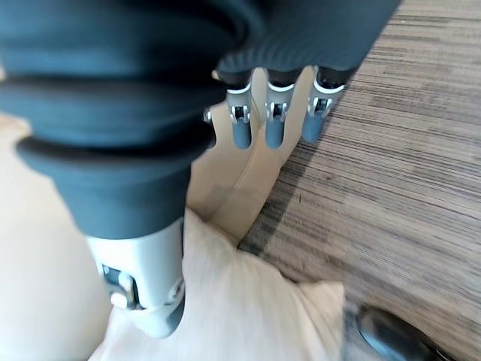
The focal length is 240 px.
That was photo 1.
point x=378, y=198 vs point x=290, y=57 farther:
point x=378, y=198
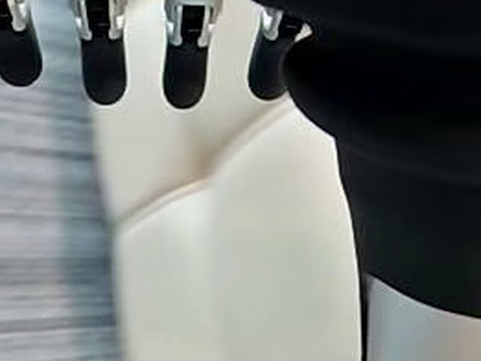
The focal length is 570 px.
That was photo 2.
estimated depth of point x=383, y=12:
2.0 inches
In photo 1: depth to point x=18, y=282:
9.1 inches
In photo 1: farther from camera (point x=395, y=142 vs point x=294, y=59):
point x=395, y=142
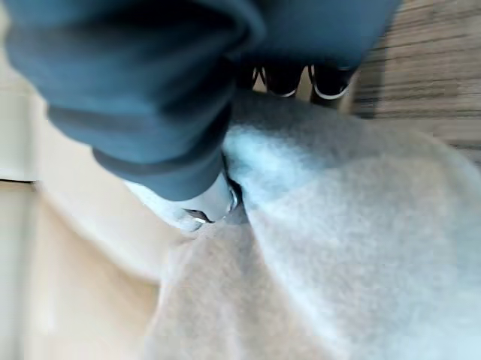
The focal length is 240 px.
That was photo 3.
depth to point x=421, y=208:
4.1 inches
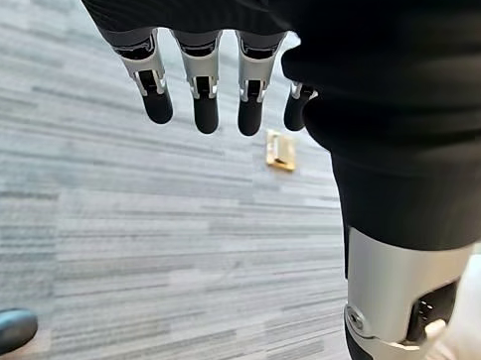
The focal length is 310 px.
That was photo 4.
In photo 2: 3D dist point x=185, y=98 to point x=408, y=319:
5.8 inches
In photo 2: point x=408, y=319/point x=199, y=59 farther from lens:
point x=199, y=59
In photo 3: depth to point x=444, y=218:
4.0 inches
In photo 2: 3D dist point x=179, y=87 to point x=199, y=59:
0.6 inches
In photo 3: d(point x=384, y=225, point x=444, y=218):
0.9 inches
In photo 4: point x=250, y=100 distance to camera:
6.9 inches
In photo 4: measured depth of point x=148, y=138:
28.2 inches
